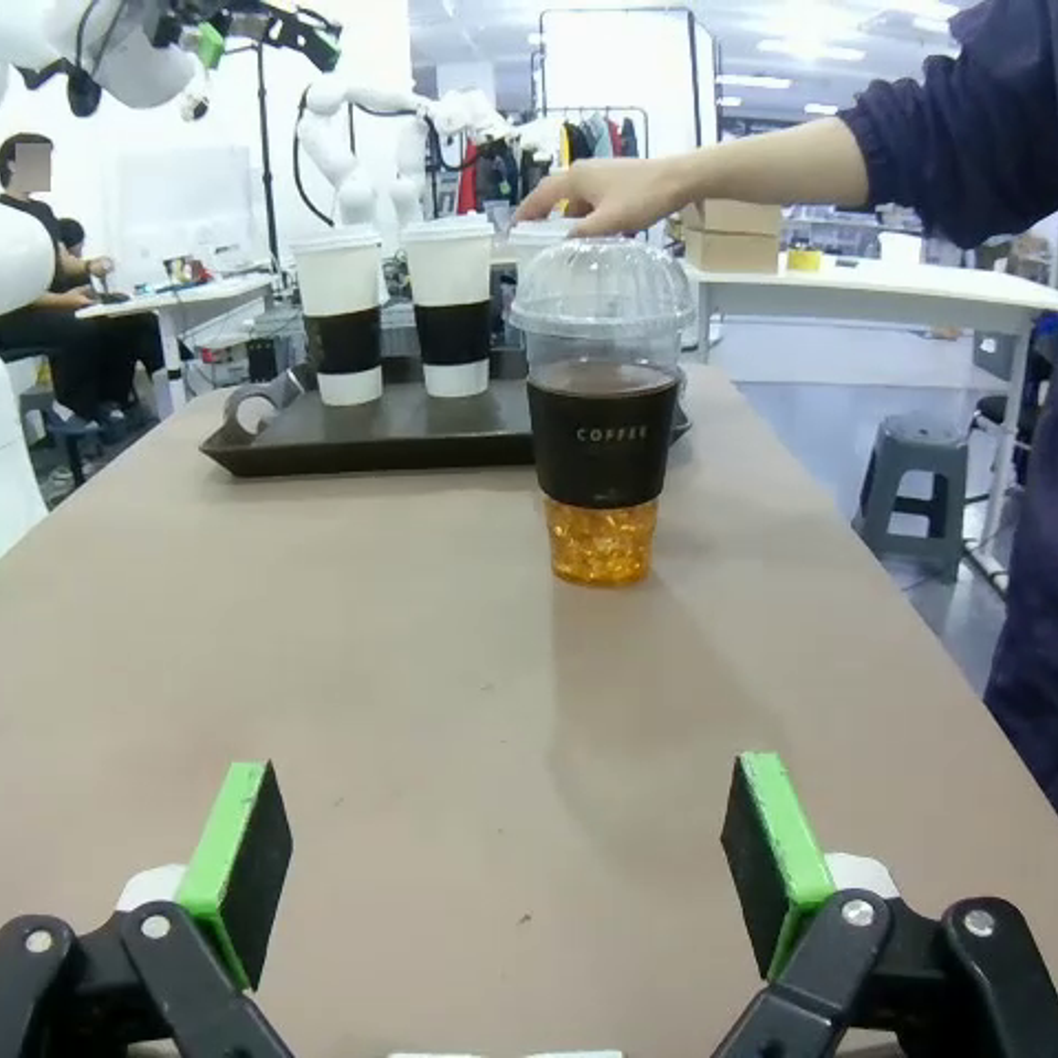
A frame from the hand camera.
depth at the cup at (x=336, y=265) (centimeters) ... 69
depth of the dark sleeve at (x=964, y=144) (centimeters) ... 43
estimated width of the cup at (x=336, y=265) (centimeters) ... 7
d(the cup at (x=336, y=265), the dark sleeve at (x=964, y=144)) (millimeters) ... 534
